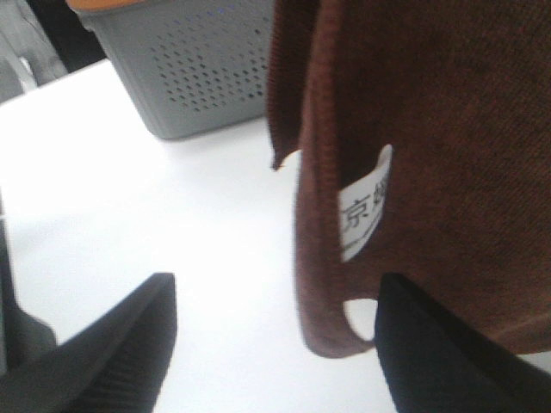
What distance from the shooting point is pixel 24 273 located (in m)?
0.327

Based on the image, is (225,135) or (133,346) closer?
(133,346)

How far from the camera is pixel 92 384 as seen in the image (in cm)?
6.8

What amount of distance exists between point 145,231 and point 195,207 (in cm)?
4.2

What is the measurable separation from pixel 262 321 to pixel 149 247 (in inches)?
4.05

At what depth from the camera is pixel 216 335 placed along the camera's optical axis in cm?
26.5

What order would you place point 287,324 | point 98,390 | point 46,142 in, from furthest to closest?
point 46,142
point 287,324
point 98,390

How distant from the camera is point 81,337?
82 millimetres

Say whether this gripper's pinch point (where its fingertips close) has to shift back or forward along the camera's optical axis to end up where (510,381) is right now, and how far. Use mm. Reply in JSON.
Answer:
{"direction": "back", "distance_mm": 51}

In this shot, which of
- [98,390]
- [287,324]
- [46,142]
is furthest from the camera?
[46,142]

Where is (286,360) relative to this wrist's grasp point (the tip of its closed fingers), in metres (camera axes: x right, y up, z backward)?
(0.006, -0.067, -0.132)

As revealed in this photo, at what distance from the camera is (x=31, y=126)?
1.311 feet

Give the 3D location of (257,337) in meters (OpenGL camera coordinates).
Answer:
(-0.011, -0.088, -0.260)

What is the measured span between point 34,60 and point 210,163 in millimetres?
1522

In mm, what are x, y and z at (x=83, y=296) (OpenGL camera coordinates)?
(-137, -75, -311)

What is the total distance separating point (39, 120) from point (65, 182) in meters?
0.083

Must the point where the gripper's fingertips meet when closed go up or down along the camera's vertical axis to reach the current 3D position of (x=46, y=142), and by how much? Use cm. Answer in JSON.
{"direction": "up", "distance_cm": 7.5}

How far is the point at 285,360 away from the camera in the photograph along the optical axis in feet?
0.829

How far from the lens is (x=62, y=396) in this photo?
0.205ft

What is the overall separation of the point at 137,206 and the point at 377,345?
25.3 cm

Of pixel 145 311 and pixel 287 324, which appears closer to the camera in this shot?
pixel 145 311

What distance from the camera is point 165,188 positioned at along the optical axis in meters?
0.327

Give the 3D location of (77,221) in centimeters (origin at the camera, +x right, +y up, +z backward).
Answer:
(-15.7, -2.4, -34.2)

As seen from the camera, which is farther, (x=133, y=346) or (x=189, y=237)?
(x=189, y=237)

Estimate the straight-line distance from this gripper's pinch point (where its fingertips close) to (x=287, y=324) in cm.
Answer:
15.1

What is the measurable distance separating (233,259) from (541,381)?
23.0cm

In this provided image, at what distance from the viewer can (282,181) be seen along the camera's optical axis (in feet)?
1.035
